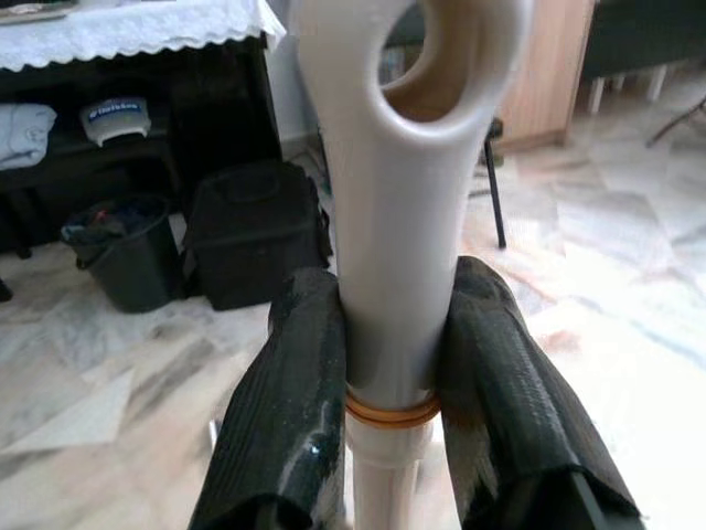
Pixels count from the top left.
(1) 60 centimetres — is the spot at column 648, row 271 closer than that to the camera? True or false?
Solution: false
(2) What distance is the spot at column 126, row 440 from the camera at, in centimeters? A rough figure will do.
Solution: The camera is 94 centimetres from the spot at column 126, row 440.
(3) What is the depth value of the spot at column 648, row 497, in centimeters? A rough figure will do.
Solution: 79 centimetres.
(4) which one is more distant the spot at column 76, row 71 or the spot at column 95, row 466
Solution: The spot at column 76, row 71 is farther.
